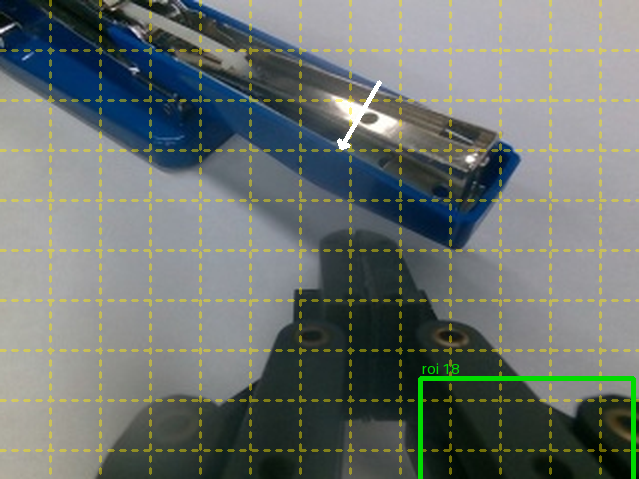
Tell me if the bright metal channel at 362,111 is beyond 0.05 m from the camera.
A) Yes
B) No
A)
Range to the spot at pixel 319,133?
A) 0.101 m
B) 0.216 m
A)
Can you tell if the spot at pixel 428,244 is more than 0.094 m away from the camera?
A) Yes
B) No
A)
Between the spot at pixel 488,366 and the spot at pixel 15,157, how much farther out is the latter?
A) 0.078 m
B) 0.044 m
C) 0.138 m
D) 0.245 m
A)
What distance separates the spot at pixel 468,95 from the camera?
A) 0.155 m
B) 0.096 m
A)
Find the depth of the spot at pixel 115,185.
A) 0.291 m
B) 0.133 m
B)
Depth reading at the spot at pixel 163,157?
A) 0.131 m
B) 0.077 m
A)
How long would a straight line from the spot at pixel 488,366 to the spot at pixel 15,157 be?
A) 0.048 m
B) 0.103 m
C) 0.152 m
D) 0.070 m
C)
